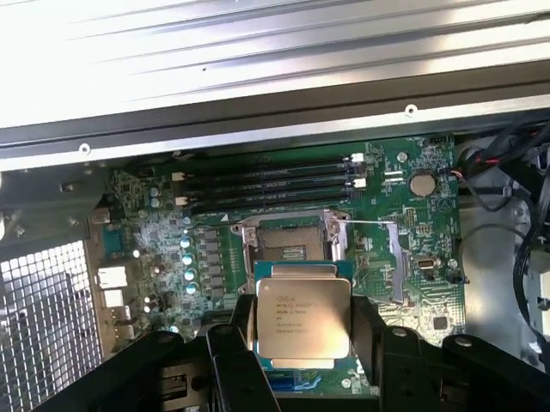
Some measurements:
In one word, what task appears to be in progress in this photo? Assembly
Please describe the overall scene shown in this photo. A green computer motherboard is mounted inside a metal chassis, with an open processor socket and several black memory slots visible. In the foreground, black gripper fingers surround a square metallic processor held in front of the board. Dark cables run along the right side, and a perforated metal panel is visible on the left.
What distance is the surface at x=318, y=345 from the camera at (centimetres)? 13.8cm.
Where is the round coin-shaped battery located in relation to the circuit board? The round battery is on the upper right part of the green circuit board.
